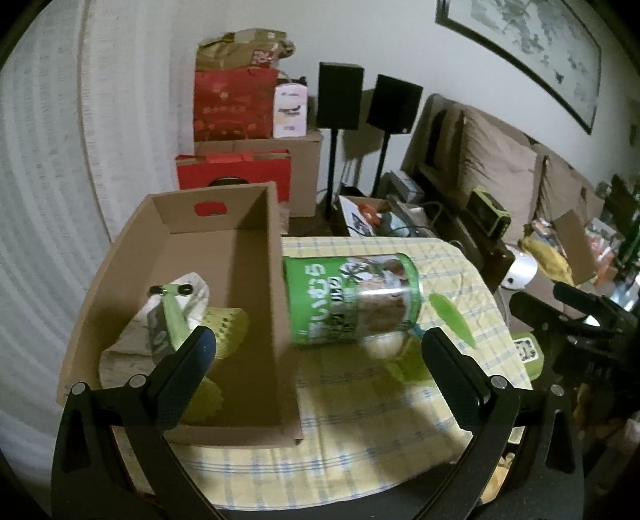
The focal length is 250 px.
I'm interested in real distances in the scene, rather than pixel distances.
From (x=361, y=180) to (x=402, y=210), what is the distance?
0.44 m

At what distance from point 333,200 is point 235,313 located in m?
0.91

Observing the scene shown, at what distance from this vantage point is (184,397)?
71mm

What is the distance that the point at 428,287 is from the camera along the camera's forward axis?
0.38m

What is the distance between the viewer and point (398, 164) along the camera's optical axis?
3.649 ft

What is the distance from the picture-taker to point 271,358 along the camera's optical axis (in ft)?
0.85

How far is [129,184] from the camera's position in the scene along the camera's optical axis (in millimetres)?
288

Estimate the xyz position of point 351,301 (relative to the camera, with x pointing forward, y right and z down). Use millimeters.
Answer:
(234, 31, 42)

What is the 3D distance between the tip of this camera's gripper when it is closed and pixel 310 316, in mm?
96

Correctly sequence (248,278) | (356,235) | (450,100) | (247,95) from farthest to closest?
(450,100) > (356,235) > (247,95) > (248,278)

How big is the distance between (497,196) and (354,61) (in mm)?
803

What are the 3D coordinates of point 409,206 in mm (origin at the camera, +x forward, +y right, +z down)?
(852, 333, -187)

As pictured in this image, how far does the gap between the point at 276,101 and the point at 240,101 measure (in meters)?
0.10

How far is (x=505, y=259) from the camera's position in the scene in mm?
503

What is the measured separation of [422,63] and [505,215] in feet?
2.54

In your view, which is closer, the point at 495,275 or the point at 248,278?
the point at 248,278

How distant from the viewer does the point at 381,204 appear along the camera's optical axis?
0.83 m

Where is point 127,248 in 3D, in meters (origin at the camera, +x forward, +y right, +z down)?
(0.268, -0.267, -0.013)

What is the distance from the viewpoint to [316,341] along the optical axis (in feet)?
0.79

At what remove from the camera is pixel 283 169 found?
22.99 inches

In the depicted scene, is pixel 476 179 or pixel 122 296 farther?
pixel 476 179

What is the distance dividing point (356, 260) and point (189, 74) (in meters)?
0.61

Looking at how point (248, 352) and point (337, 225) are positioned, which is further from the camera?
point (337, 225)

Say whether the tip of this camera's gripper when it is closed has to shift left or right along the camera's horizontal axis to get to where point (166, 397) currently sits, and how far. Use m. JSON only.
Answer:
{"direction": "left", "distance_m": 0.050}

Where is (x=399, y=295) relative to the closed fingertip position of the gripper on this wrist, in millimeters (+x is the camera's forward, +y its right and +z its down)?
(114, 83, 4)

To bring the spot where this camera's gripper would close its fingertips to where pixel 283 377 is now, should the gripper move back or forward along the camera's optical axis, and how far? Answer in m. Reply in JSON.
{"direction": "forward", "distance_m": 0.032}

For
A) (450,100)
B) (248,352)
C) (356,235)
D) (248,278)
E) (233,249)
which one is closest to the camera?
(248,352)
